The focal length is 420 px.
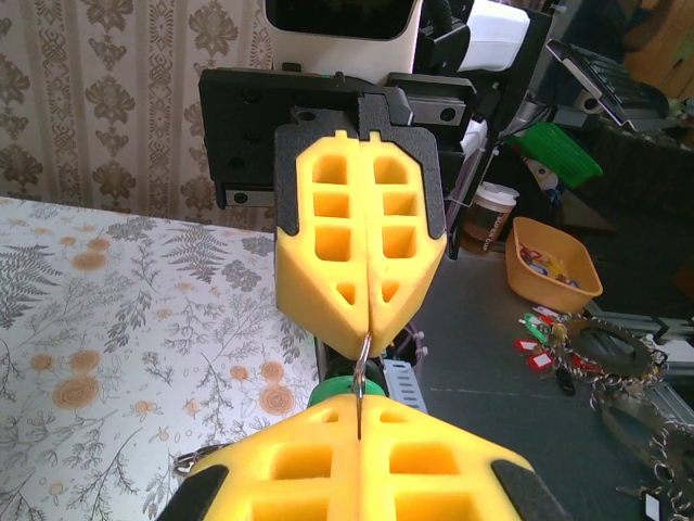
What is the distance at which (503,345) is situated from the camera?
662 mm

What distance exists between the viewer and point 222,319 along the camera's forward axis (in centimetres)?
55.4

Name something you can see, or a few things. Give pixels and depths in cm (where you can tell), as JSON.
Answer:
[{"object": "wire", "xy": [364, 358]}, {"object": "orange bowl", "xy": [551, 261], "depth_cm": 92.7}]

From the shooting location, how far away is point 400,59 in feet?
0.497

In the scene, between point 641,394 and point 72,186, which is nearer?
point 641,394

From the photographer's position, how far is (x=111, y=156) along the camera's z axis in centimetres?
69.2

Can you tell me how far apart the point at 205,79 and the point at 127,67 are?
0.607m

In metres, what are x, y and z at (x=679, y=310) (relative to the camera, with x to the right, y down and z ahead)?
(2.095, 0.317, 2.663)

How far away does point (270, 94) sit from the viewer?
0.139m

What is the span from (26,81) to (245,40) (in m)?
0.325

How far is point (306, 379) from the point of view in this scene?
51.2 cm

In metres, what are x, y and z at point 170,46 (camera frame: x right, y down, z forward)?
(-0.263, -0.314, 0.612)

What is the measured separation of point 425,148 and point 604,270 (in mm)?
3244

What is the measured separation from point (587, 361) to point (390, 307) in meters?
0.654

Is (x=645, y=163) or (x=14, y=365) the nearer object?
(x=14, y=365)

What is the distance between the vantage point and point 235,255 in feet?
2.207

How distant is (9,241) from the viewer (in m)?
0.567

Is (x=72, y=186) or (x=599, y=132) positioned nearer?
(x=72, y=186)
